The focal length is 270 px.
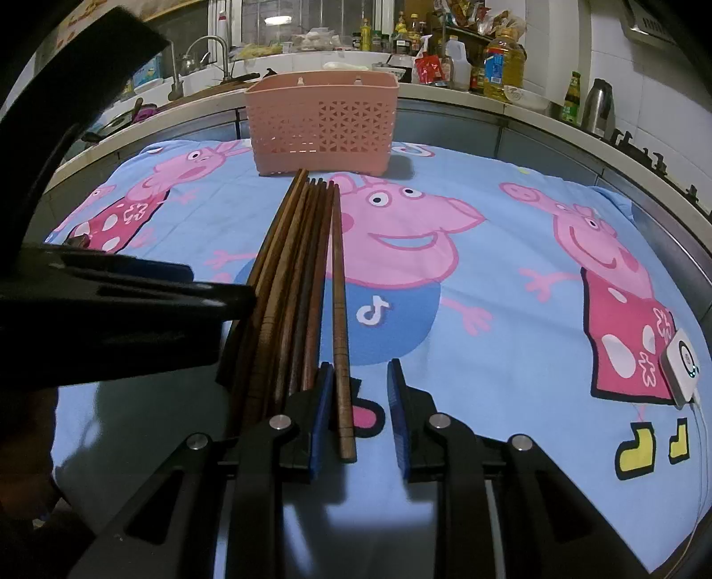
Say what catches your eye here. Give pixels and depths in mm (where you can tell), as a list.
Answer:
- sink tap (225,66)
- pink perforated basket (321,125): 235 mm

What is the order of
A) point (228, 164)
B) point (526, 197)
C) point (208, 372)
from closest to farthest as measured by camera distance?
point (208, 372)
point (526, 197)
point (228, 164)

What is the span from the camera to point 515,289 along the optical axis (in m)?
0.169

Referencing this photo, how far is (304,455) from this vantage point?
0.216 ft

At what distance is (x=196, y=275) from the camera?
0.562 feet

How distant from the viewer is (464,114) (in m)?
0.593

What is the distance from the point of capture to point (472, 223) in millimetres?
216

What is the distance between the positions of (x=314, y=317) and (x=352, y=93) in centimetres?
22.0

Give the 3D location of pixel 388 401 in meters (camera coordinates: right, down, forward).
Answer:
(0.014, 0.045, 0.122)

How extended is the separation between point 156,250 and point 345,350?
0.638 feet

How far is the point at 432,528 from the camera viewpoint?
83 millimetres

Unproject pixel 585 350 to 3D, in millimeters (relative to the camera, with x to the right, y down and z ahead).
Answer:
(153, 31, 136)

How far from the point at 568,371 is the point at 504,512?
11.7 centimetres

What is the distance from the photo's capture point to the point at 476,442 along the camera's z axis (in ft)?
0.217

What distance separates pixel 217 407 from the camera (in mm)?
116

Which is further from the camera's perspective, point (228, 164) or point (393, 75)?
point (228, 164)

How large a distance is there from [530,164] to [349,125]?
2.036 ft

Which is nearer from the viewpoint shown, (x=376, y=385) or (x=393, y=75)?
(x=376, y=385)
